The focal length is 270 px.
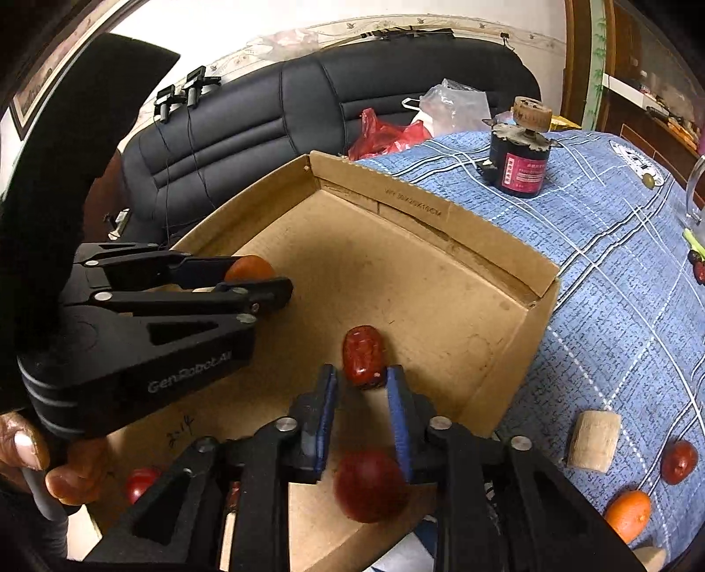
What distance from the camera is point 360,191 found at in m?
0.187

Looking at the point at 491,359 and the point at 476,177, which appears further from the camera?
the point at 476,177

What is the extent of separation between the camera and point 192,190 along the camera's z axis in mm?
843

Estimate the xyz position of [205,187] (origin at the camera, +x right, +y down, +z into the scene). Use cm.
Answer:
(-59.1, -44.1, 84.5)

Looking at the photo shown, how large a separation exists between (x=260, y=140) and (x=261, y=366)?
943mm

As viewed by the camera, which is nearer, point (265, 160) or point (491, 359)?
point (491, 359)

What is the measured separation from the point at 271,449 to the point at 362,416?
64 millimetres

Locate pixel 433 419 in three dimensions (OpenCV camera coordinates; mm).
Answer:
(24, 37, 79)

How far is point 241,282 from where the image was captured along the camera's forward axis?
0.402 feet

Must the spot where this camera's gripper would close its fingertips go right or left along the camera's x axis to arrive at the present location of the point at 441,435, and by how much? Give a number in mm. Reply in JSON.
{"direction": "right", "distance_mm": 23}

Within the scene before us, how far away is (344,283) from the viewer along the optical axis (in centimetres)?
16.4

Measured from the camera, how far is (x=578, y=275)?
0.147 metres

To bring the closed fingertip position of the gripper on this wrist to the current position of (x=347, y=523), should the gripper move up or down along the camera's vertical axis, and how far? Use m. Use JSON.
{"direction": "down", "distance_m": 0.065}

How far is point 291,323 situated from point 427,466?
11.2 cm

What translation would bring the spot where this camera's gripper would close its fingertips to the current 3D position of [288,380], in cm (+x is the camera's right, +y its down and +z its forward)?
(-3.9, 0.4, 0.6)

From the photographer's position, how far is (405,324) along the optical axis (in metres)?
0.146

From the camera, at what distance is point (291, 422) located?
0.079 m

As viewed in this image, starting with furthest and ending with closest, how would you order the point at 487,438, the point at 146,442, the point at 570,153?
the point at 570,153 → the point at 146,442 → the point at 487,438

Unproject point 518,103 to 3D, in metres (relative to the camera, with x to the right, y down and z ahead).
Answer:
(0.124, -0.156, 0.141)

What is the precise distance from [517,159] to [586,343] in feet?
0.503

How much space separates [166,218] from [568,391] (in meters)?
1.272

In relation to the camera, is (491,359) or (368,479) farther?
(491,359)

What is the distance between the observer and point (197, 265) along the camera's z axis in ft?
0.436

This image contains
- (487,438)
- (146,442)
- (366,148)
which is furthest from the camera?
(366,148)

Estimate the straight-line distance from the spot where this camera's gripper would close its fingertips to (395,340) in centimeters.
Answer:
2.7

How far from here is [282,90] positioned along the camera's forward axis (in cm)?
69.3

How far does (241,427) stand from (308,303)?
82 millimetres
